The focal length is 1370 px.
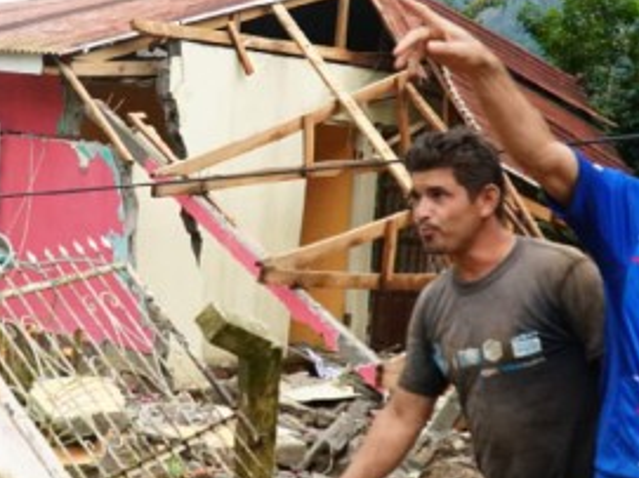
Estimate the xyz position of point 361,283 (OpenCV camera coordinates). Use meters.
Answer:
(0.30, 0.32, 9.61)

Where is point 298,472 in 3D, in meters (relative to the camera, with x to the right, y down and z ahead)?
(-0.13, 1.39, 8.09)

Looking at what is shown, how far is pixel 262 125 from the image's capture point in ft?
39.7

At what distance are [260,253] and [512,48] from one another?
23.1ft

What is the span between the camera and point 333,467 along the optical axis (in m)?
8.40

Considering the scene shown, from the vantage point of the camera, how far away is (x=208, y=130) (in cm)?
1146

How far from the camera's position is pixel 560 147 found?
2.77 m

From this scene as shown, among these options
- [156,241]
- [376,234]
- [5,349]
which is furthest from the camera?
[156,241]

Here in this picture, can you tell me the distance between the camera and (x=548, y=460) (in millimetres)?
3173

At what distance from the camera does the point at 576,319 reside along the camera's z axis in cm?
317

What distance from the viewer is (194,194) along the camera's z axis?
9.73m

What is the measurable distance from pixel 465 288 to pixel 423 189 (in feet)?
0.88

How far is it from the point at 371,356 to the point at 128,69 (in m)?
3.38

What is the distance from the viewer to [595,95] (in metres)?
17.3

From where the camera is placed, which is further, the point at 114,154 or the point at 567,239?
the point at 567,239

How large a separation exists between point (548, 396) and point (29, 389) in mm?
2131

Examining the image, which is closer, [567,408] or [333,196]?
[567,408]

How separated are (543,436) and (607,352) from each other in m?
0.34

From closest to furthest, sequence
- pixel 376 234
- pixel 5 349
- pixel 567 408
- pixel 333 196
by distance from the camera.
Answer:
pixel 567 408 < pixel 5 349 < pixel 376 234 < pixel 333 196

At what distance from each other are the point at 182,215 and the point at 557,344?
8263mm

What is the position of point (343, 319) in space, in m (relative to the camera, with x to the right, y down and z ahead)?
(0.23, 0.78, 13.29)

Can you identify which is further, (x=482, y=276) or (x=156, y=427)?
(x=156, y=427)

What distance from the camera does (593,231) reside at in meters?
2.88
